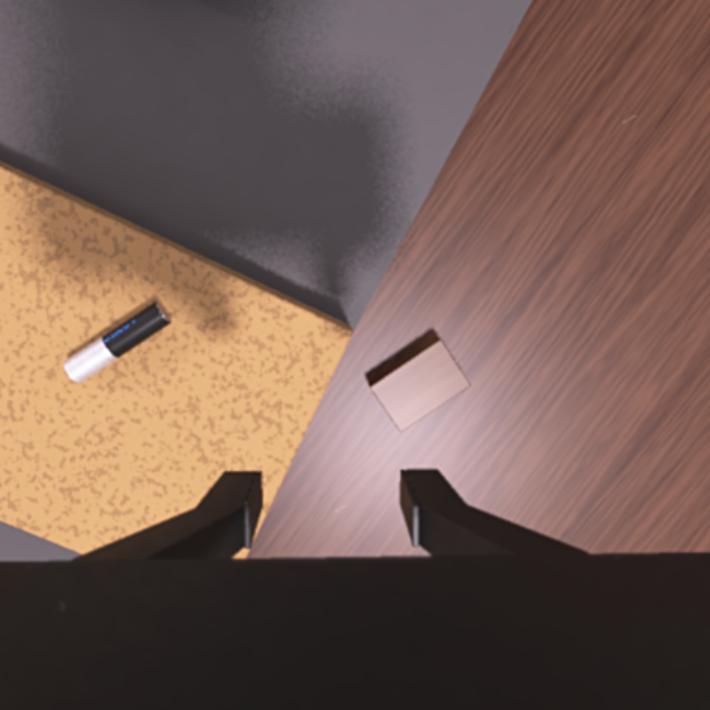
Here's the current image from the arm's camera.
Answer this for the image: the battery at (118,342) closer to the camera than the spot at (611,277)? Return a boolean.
True
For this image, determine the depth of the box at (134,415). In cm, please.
About 26.6 centimetres.
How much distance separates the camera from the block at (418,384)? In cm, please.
About 28.9 centimetres.
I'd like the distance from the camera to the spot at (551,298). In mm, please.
About 300 millimetres.
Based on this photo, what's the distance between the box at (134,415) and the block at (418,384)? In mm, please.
About 121 millimetres.
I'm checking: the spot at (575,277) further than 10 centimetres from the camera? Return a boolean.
True
